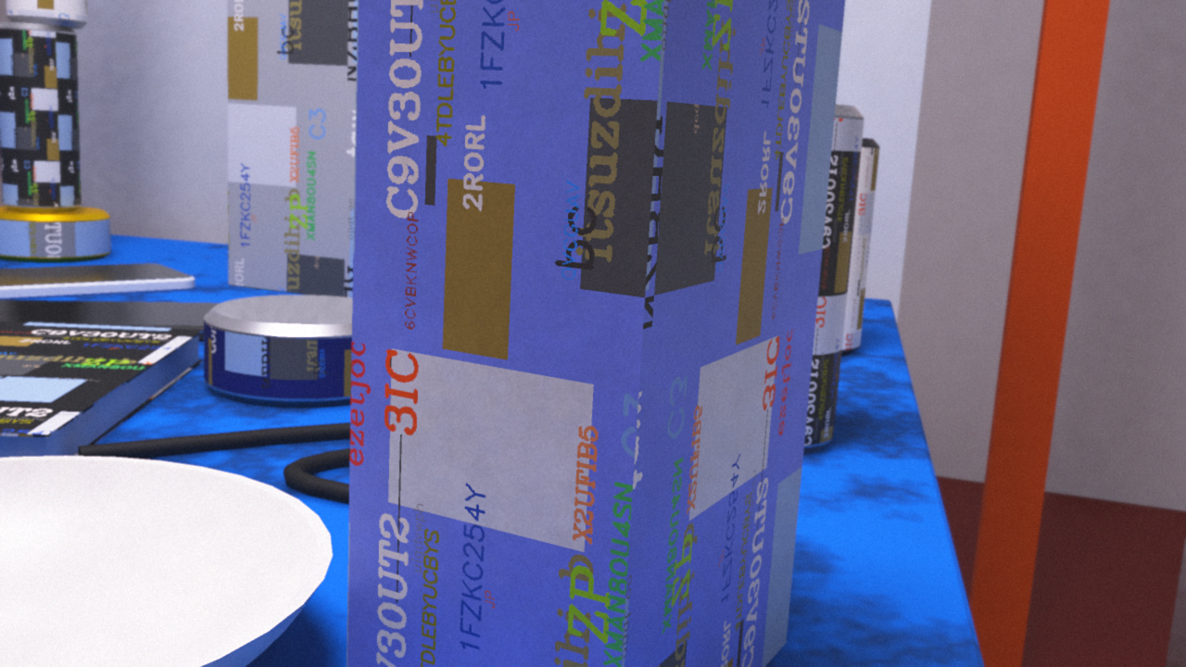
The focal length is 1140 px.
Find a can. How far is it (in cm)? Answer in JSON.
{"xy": [39, 118], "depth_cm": 81.6}
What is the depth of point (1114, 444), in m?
2.73
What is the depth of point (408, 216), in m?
0.20
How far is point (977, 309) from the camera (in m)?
2.78
